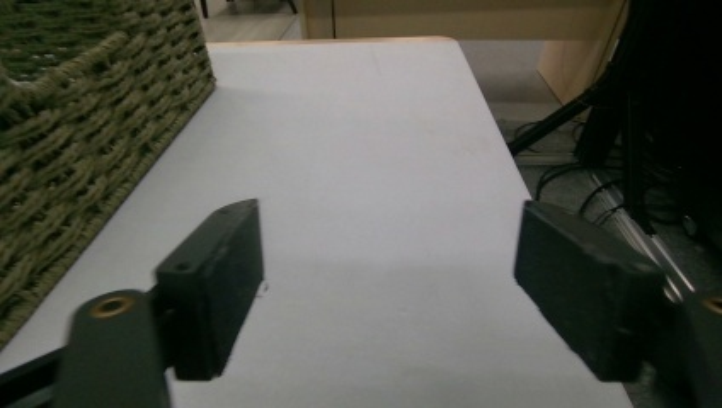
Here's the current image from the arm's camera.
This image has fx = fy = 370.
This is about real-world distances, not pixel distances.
<question>Pixel <429, 267> to pixel <317, 291>, how far?</question>
<answer>It comes to 5.1 cm.</answer>
<question>Need the farther of pixel <402, 179> and pixel <317, 291> from the camera.</question>
<answer>That's pixel <402, 179>.</answer>
<question>Does pixel <80, 136> lie beyond 42 cm of the camera? (Y/N)</question>
<answer>N</answer>
<question>Need depth of pixel <503, 109> from the camera.</question>
<answer>Looks like 166.7 cm.</answer>
<question>Which sits in front relative to the camera, pixel <331, 36> or pixel <315, 347>?</question>
<answer>The closer one is pixel <315, 347>.</answer>
<question>How far is it from pixel <331, 36> over to pixel <80, 136>?</question>
<answer>Just about 143.4 cm.</answer>
<question>For this image, determine the depth of pixel <429, 267>.</question>
<answer>I'd estimate 16.6 cm.</answer>
